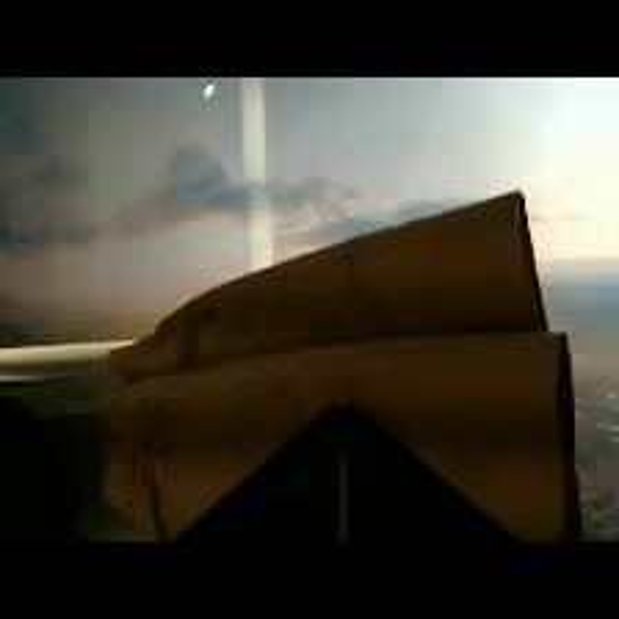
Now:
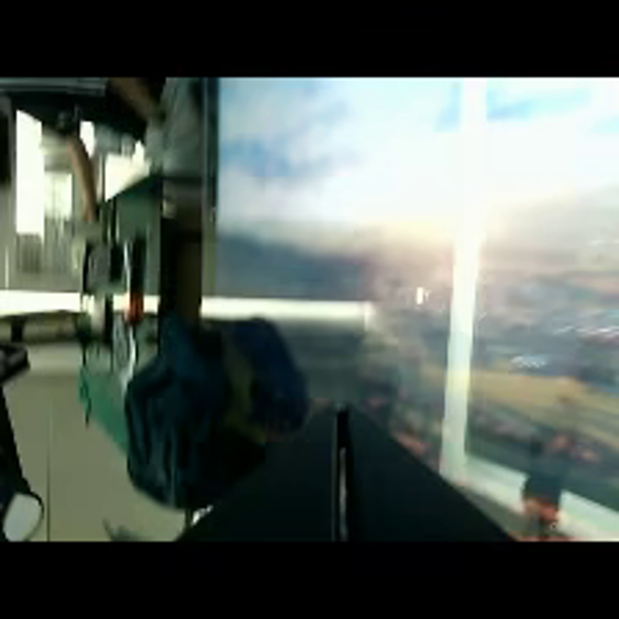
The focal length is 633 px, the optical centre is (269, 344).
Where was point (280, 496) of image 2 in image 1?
on the gripper
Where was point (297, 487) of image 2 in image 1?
on the gripper
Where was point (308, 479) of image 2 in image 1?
on the gripper
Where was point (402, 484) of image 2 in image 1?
on the gripper
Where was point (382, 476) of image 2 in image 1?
on the gripper
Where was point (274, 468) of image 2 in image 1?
on the gripper
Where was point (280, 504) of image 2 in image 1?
on the gripper
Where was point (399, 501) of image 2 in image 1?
on the gripper
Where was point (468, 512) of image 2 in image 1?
on the gripper
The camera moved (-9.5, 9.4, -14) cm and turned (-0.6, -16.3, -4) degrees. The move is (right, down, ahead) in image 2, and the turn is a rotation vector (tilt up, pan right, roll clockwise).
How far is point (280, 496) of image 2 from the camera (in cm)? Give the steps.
Same point in image 1: it moves with the camera, so can't triangulate
Depth ≈ 11.3 cm
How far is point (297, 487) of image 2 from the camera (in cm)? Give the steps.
Same point in image 1: it moves with the camera, so can't triangulate
Depth ≈ 11.6 cm
